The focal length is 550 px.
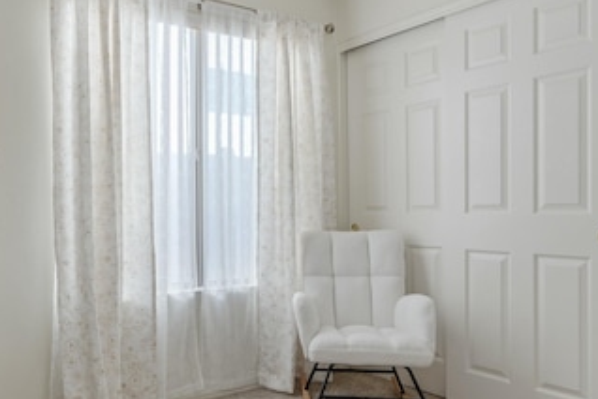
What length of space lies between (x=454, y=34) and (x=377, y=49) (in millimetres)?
572

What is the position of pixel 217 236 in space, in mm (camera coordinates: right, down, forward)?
(-485, 213, 3143)

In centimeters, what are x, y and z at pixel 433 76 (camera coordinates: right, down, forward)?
(73, -70, 336)

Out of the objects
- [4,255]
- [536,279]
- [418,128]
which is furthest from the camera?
[418,128]

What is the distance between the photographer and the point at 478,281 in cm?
309

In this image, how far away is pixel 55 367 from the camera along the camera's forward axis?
248 centimetres

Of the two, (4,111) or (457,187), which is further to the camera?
(457,187)

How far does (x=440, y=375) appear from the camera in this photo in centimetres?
329

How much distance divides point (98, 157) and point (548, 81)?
84.3 inches

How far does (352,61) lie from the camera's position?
378 centimetres

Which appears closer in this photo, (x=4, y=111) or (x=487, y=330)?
(x=4, y=111)

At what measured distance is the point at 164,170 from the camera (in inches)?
114

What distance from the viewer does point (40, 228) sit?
2479 mm

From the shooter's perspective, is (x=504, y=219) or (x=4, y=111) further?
(x=504, y=219)

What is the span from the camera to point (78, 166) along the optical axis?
2494 millimetres

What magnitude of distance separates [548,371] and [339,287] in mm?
1065

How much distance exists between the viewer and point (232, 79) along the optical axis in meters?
3.21

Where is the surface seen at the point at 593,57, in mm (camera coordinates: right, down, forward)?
(1233, -609, 2673)

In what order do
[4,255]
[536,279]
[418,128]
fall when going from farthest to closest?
[418,128] → [536,279] → [4,255]

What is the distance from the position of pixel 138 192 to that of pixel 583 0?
2215 millimetres

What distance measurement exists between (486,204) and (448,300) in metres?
0.57

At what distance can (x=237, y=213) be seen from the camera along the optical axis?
323cm

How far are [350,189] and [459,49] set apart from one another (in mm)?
1085
